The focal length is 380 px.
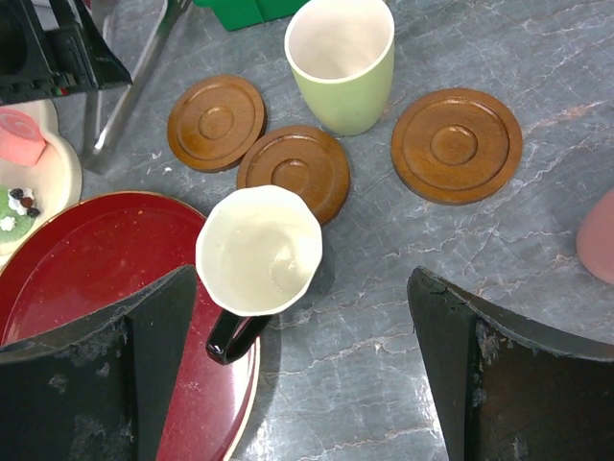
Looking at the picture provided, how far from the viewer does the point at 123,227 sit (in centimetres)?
39.1

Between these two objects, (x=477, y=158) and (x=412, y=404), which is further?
(x=477, y=158)

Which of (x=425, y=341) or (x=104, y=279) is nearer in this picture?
(x=425, y=341)

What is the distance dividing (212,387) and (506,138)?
33.6 cm

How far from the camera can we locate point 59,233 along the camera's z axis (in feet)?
1.30

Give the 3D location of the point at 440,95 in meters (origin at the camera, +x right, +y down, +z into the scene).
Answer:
(0.125, -0.126, 0.345)

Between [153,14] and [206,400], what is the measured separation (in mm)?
451

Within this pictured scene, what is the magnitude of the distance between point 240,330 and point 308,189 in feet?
0.50

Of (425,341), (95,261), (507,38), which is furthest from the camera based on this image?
(95,261)

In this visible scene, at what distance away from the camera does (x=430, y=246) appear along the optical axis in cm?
32.5

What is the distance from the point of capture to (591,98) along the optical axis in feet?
1.07

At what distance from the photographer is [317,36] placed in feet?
1.02

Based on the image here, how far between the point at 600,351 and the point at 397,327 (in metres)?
0.25

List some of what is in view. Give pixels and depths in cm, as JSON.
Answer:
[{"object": "red plate", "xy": [86, 259], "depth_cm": 39.1}]

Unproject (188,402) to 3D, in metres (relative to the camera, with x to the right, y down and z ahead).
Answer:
(-0.104, 0.152, 0.331)

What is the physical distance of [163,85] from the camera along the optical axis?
43.2cm

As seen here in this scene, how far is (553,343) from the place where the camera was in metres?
0.07

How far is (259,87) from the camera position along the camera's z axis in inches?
15.84
